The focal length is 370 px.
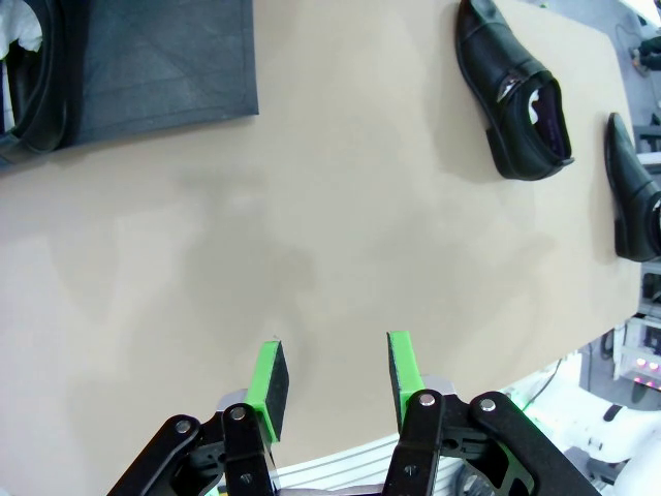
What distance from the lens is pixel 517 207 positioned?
472 mm

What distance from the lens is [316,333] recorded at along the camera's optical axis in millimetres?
401

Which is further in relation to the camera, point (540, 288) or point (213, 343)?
point (540, 288)

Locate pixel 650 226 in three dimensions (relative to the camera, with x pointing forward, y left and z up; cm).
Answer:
(47.3, -54.0, 4.7)

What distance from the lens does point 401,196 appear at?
416 millimetres

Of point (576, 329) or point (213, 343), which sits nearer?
point (213, 343)

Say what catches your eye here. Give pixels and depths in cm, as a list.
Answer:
- stand [164,62]: 26.1 cm

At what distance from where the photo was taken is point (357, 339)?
416 millimetres

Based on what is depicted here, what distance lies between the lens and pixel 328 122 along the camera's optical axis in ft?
1.25

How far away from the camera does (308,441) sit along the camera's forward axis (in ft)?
1.35

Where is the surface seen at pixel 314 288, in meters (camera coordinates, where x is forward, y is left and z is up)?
(0.395, 0.020, -0.036)

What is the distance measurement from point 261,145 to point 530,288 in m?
0.41

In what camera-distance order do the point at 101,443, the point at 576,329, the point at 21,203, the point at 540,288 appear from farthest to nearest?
the point at 576,329 > the point at 540,288 > the point at 101,443 > the point at 21,203

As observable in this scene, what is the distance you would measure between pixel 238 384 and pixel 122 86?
1.031 feet

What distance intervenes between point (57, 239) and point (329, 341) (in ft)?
1.03

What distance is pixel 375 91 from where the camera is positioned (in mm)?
395

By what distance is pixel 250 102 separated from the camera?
297 millimetres

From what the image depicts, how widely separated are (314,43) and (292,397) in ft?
1.29
